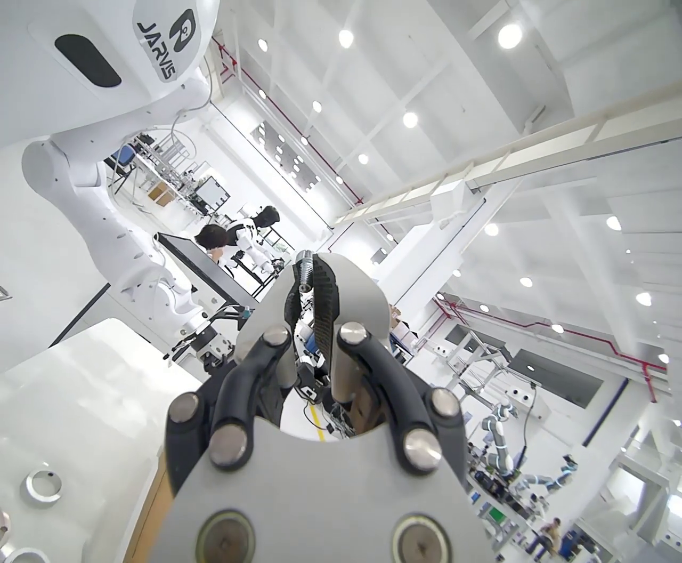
[request] In this picture, how far from the camera is the spot at pixel (148, 192) (m)? Tell me briefly.
[reply] Approximately 5.25 metres.
[request] How distant is the spot at pixel (148, 192) from the spot at pixel (547, 135) (m)? Tell me briefly.
[reply] 6.80 metres
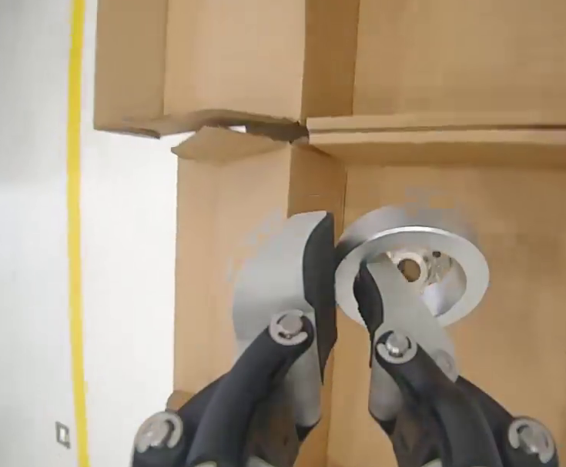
[request] In this picture, how far from the camera is the spot at pixel (128, 345) (m)? Tell me briefly.
[reply] Approximately 1.63 metres.
[request] How distant is the spot at pixel (88, 95) from the spot at pixel (494, 55) (m)? Tell me briefly.
[reply] 1.77 metres
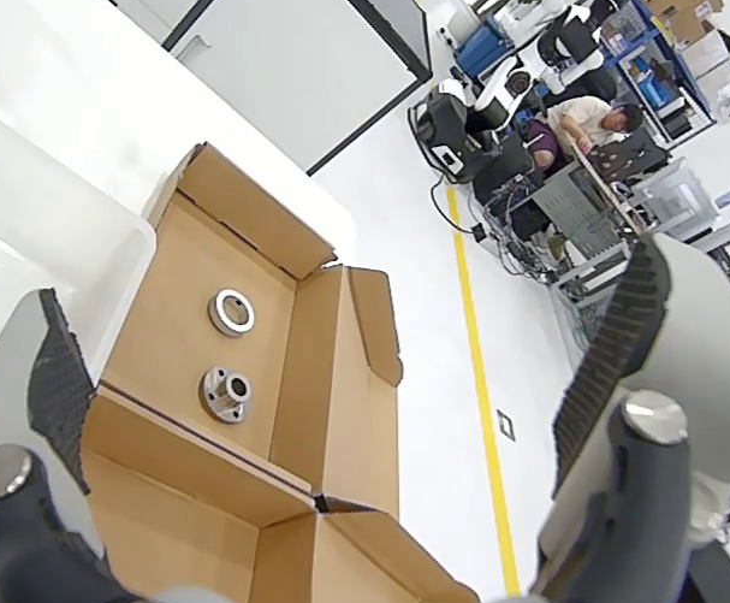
[request] In this picture, how far from the camera is the spot at pixel (553, 179) (m)? Tell me briefly.
[reply] Approximately 4.18 metres.
[request] How distant is the spot at pixel (178, 507) from the hub at (227, 386) (m)? Tell me briefly.
[reply] 0.11 metres
